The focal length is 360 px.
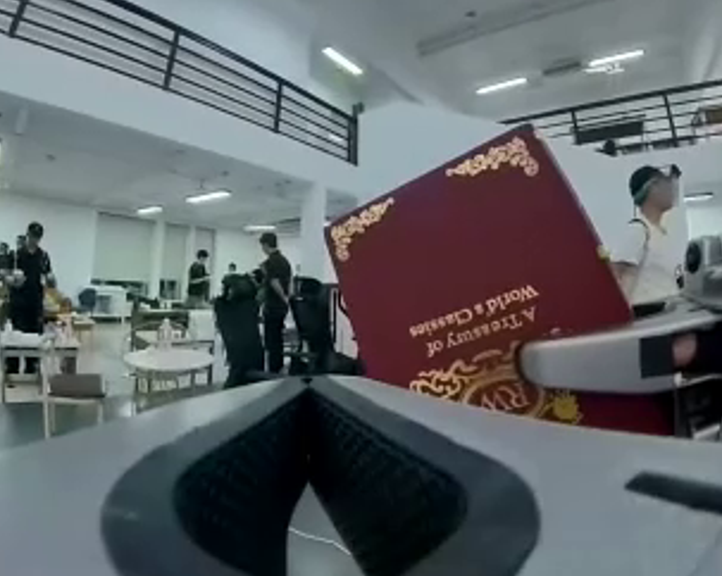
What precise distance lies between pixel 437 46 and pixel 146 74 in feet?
20.283

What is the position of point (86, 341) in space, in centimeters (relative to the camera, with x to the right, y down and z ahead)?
(-451.0, 112.4, 509.7)

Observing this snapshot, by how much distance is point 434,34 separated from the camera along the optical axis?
6211 mm

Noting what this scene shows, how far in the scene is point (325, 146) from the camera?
16.762ft

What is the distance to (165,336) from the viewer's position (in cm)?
196.2

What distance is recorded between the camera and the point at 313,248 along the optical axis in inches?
183.96

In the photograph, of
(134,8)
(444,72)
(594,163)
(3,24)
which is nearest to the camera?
(3,24)

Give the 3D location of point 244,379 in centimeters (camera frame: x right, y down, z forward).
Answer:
(-66.8, 56.0, 207.4)

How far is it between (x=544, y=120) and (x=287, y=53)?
4525 mm

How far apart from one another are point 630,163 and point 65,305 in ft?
31.900

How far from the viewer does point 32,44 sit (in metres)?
1.701

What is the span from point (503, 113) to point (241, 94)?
766.9 centimetres

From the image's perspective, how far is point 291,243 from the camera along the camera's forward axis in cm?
779.0

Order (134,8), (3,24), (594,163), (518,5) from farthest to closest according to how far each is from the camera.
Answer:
(518,5)
(594,163)
(134,8)
(3,24)

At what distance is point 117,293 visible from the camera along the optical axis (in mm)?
6911

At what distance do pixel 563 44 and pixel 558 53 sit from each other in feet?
1.107

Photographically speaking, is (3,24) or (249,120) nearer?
(3,24)

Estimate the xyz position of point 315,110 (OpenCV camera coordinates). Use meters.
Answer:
(-0.617, -2.603, 4.828)

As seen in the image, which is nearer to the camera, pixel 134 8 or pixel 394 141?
pixel 134 8

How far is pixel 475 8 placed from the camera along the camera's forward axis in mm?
5425

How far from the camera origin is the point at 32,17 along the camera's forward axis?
1.695 meters

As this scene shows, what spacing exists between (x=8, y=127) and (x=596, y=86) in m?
11.283
